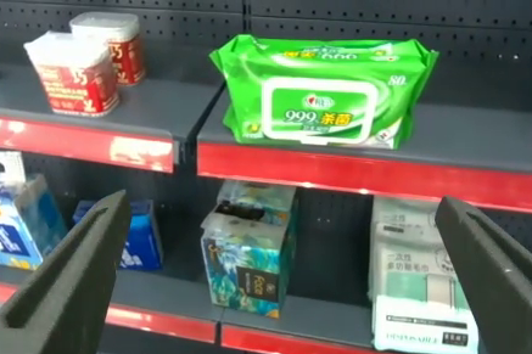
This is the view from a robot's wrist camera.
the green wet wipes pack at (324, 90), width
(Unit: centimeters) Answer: Roughly 10.7 centimeters.
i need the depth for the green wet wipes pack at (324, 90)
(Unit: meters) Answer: Looks like 0.400 meters.
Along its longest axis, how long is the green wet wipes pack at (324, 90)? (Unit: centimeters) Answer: About 19.7 centimeters, I think.
